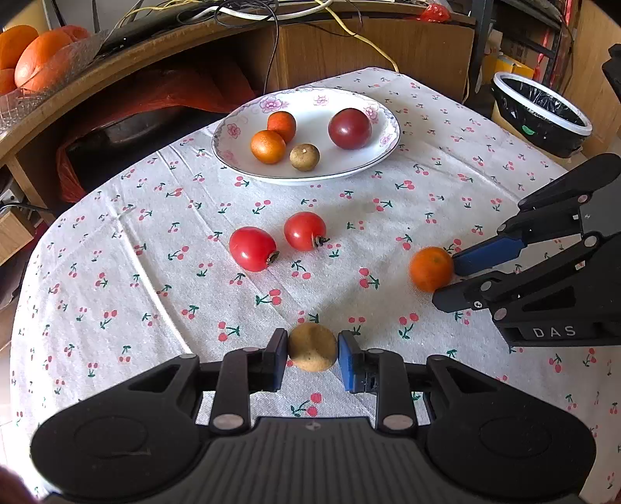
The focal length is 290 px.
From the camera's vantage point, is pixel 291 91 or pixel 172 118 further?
pixel 172 118

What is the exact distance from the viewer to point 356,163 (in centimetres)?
25.2

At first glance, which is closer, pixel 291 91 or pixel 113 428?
pixel 113 428

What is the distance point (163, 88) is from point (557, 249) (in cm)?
52.0

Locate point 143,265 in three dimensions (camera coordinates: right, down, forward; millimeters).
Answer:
(-138, -3, 208)

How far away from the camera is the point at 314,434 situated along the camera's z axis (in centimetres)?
5.4

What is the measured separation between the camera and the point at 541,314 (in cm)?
8.6

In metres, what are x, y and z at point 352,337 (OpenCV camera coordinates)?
(0.021, 0.035, 0.143)

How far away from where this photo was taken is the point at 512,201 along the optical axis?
22.9 centimetres

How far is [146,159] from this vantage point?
0.916ft

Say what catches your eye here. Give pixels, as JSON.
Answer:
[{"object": "plate", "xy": [382, 150]}]

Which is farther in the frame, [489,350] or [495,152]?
[495,152]

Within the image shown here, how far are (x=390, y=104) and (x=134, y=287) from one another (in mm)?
366

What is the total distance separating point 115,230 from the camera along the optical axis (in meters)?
0.231

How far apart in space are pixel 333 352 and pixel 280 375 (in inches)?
1.65

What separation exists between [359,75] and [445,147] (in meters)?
0.200

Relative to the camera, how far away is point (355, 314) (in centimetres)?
18.2

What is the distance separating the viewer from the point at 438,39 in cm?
37.7
